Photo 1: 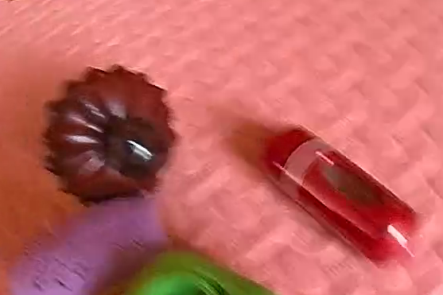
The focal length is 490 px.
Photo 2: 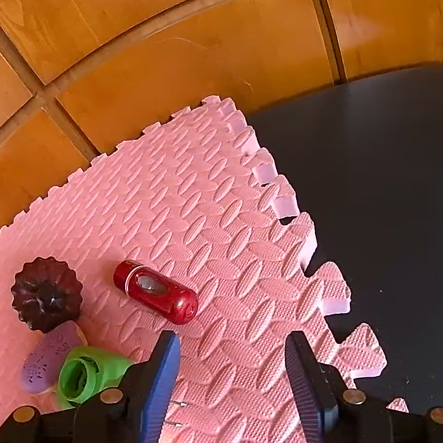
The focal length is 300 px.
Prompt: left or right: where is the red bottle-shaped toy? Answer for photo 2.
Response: left

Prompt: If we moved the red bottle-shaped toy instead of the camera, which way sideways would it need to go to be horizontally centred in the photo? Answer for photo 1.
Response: left

